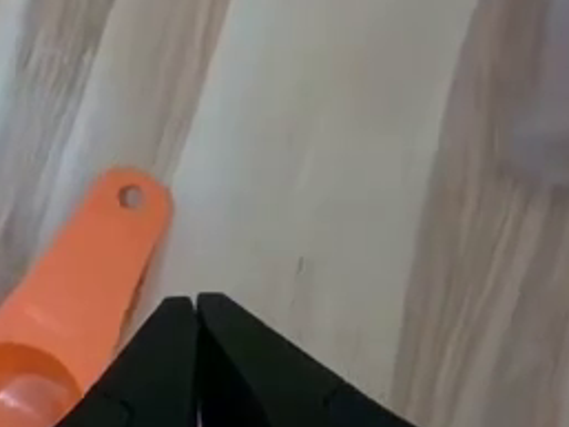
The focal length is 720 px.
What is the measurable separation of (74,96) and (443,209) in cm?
14.5

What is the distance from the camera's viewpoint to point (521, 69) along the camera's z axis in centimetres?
28.6

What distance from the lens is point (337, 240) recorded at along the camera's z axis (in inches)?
10.87

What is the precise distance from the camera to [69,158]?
0.880ft

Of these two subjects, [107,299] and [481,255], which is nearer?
[107,299]

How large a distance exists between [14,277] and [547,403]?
0.654 ft

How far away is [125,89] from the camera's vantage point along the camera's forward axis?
10.71 inches

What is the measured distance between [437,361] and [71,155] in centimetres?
15.5

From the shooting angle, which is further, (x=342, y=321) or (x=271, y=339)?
(x=342, y=321)

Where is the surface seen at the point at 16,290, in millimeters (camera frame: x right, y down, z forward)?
(-93, 27, 238)

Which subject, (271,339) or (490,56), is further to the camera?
(490,56)

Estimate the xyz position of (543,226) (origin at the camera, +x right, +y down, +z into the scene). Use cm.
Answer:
(9.0, 0.5, 28.3)

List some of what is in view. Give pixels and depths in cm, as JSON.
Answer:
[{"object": "orange plastic measuring cup", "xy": [43, 339], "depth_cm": 23.5}]

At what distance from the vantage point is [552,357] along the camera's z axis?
0.280 m

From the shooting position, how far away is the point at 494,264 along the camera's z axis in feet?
0.921

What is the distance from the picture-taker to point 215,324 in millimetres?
93

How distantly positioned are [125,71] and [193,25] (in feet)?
0.105

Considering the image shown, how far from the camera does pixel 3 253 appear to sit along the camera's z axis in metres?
0.264
